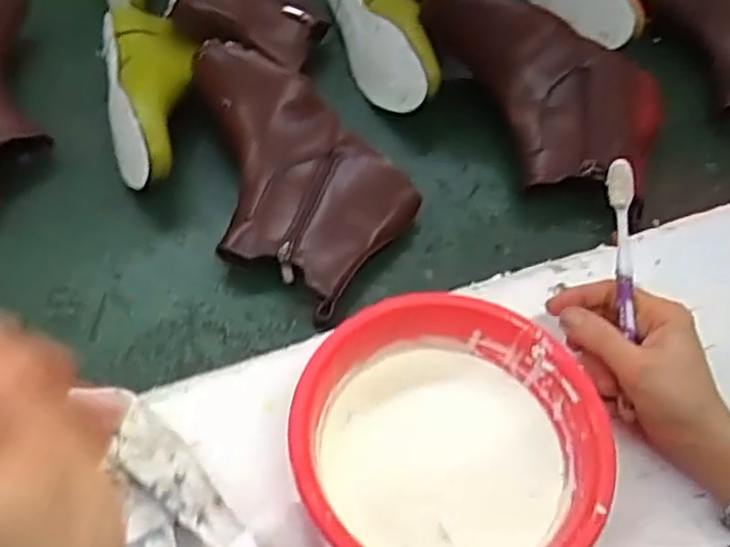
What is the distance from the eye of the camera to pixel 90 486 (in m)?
0.272

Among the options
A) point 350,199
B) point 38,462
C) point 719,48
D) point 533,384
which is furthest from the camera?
point 719,48

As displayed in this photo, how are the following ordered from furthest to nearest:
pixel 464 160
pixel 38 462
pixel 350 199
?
pixel 464 160
pixel 350 199
pixel 38 462

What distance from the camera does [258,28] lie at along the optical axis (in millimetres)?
717

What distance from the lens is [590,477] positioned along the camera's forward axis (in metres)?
0.420

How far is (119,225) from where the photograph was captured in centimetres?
62.7

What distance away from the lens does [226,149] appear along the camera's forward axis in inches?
25.65

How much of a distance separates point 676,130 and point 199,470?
55.0cm

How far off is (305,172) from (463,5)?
9.08 inches

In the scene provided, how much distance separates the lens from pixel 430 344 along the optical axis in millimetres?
496

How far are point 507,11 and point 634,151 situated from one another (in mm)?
181

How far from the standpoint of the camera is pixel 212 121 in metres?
0.652

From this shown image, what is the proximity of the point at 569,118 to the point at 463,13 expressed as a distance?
5.61 inches

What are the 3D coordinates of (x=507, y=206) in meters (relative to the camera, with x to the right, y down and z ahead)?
(0.130, -0.061, 0.654)

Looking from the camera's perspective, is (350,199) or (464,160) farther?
(464,160)

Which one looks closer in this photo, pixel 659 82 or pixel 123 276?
pixel 123 276

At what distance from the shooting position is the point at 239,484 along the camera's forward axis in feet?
1.521

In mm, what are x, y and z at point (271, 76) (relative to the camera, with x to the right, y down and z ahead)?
(-85, -178, 635)

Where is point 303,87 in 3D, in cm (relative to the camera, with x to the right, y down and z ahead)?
(-5.5, -16.4, 61.9)

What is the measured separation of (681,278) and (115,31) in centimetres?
58.4

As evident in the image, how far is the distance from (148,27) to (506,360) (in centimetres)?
48.9

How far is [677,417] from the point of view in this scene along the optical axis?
46.2 cm
